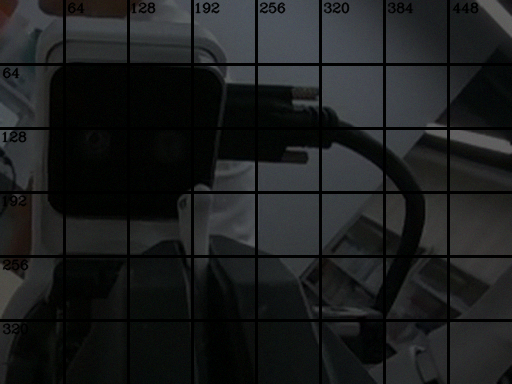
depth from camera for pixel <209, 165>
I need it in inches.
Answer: about 6.9 inches
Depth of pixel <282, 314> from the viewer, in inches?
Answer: about 2.9 inches
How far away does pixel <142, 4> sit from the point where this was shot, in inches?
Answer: about 40.7 inches
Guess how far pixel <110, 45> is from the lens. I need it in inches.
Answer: about 6.2 inches
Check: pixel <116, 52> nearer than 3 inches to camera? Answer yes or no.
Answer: no
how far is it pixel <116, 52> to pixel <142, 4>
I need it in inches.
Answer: about 36.3 inches
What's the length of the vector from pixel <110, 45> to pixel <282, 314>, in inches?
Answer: about 4.0 inches
